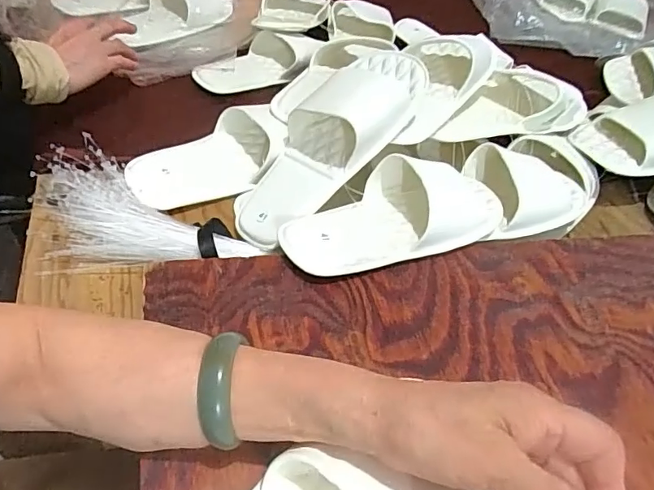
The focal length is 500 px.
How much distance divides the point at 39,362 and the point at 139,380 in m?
0.063

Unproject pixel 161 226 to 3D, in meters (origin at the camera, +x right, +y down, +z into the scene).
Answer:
(-0.157, -0.017, 0.460)

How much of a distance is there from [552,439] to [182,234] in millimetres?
341

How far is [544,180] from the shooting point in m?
0.540

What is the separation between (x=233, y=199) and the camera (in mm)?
533

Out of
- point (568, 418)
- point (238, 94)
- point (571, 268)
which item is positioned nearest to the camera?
point (568, 418)

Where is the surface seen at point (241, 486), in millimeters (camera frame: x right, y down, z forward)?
(-52, 145, 296)

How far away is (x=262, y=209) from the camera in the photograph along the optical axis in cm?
49.1

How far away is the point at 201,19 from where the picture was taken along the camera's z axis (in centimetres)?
74.1

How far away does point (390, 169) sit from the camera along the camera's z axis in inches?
19.79

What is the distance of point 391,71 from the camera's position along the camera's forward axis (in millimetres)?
502

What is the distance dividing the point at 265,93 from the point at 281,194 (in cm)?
24.8

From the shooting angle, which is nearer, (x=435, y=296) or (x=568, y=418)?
(x=568, y=418)

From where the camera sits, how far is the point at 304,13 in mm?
836

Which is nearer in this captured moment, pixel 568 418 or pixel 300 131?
pixel 568 418

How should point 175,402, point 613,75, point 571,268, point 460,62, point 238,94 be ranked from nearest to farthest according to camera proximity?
point 175,402
point 571,268
point 460,62
point 238,94
point 613,75

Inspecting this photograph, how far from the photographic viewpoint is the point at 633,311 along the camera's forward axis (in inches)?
18.28

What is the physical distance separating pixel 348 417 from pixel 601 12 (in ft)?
3.601

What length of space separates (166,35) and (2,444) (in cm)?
58.9

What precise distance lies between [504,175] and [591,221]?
6.81 inches

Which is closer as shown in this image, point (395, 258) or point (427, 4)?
point (395, 258)

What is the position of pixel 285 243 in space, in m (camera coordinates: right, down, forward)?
(-0.036, -0.001, 0.428)

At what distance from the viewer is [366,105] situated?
18.15 inches
